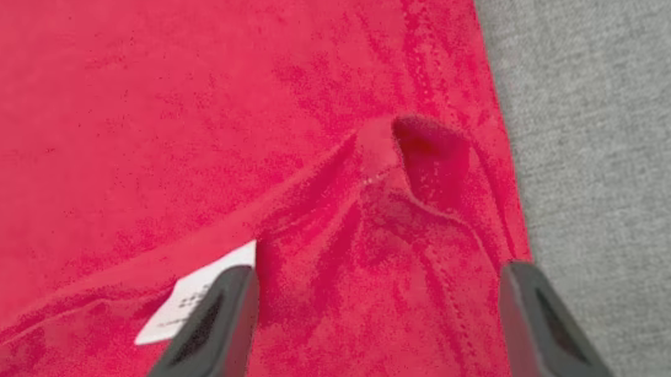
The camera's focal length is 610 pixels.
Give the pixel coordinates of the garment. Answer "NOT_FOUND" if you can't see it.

135,104

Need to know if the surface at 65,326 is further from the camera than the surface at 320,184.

Yes.

